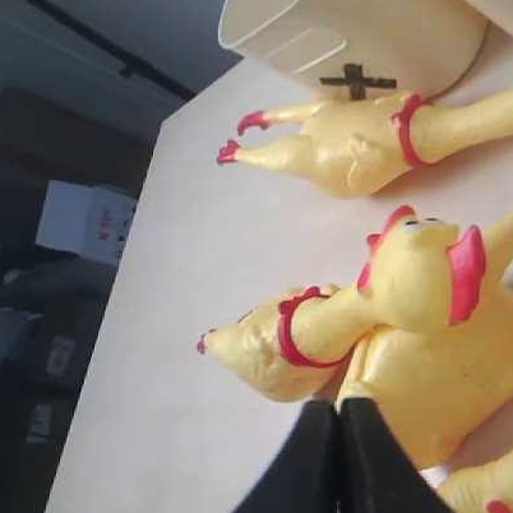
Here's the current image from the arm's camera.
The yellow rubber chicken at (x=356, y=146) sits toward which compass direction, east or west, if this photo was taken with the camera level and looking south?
west

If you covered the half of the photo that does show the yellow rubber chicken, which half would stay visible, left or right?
left

